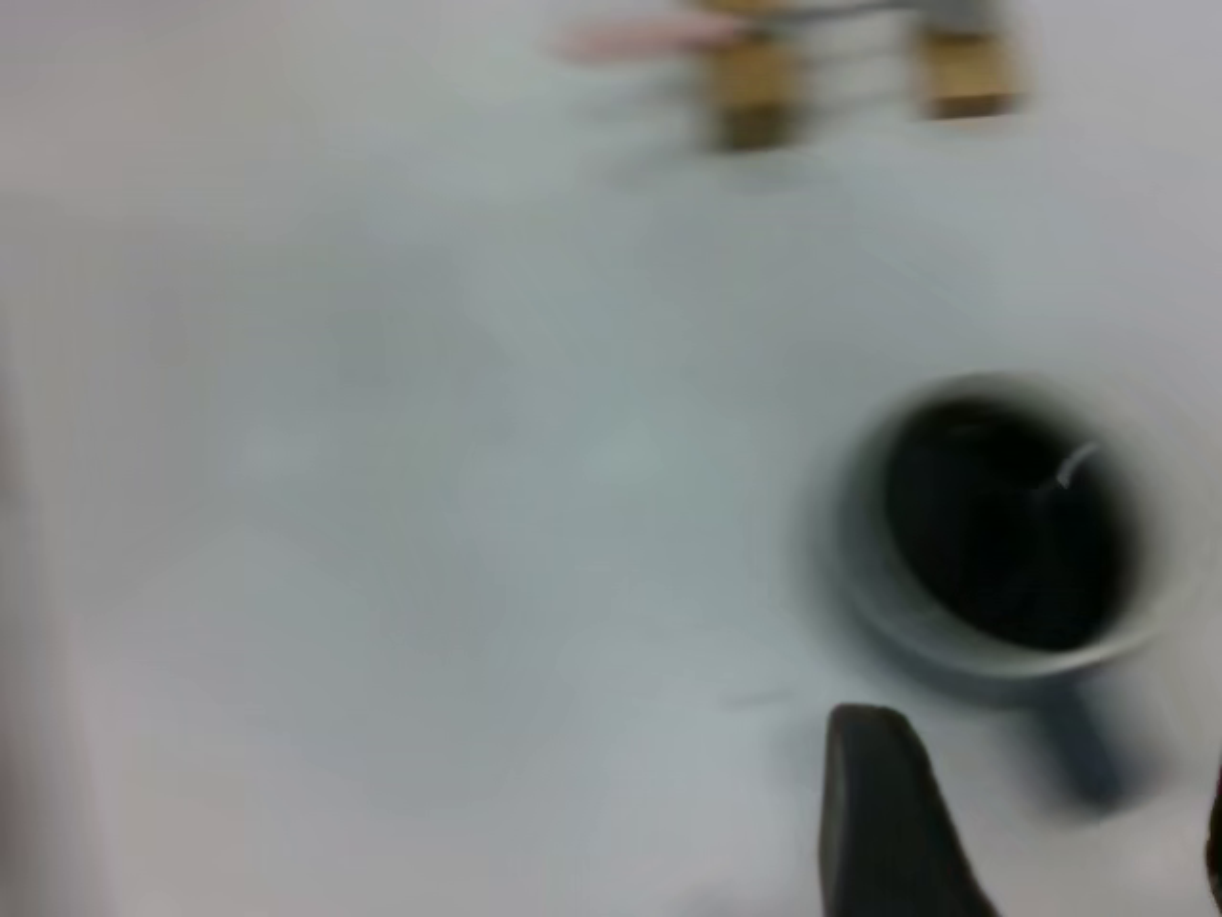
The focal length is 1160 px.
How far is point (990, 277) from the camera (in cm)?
41.5
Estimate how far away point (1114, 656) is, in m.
0.376
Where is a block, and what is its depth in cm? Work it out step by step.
Pixel: (965, 67)
Opposite edges: (921, 72), (1012, 72)
Span in pixels = 1012 - 921 = 91 px
Actual span ≈ 3.3 cm
Distance from the camera = focal length * actual span / span in pixels = 1160 * 3.3 / 91 = 42.1 cm
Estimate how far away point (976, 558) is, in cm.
37.8
